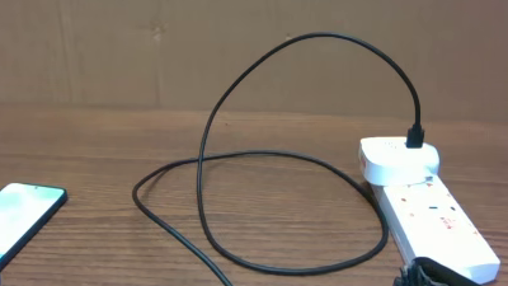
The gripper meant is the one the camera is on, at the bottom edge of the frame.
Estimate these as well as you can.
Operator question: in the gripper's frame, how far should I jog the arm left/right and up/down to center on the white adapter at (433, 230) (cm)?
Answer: Move 18.7 cm right and 14.9 cm down.
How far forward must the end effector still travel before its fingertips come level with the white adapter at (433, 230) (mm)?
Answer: The white adapter at (433, 230) is 202 mm ahead.
